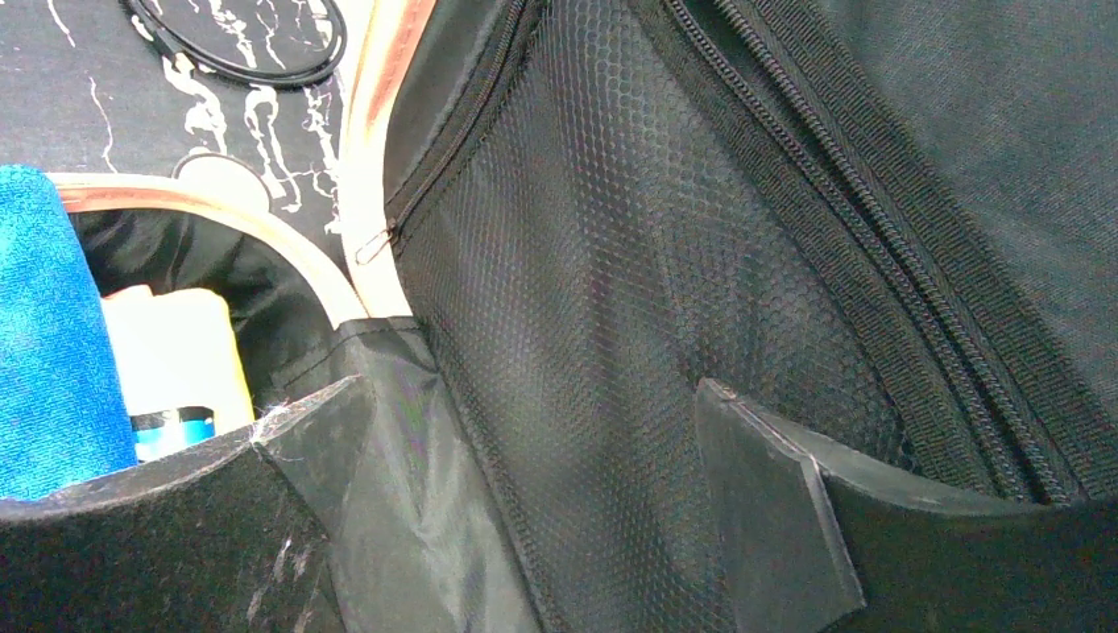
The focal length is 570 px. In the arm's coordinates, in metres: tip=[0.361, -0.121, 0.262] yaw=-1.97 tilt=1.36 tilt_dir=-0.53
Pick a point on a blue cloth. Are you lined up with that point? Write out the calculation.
Blue cloth: at (67, 442)
Going straight down, the gripper lands at: (385, 478)
Error right in the image: about -0.110 m
Error up in the image: about -0.002 m
Image right, in the arm's axes = (cos(yaw), sin(yaw)) = (cos(-1.97), sin(-1.97)) = (-0.389, -0.921)
Image up, in the arm's axes = (-sin(yaw), cos(yaw)) = (0.921, -0.389)
Move = error right * image right + error up * image up = -0.110 * (-0.389, -0.921) + (-0.002) * (0.921, -0.389) = (0.041, 0.102) m
Goal = tip + move = (0.361, -0.121) + (0.041, 0.102) = (0.402, -0.019) m
Length of the move = sqrt(0.041^2 + 0.102^2) = 0.110 m
Lined up (within 0.02 m)? 0.110 >= 0.02, so no
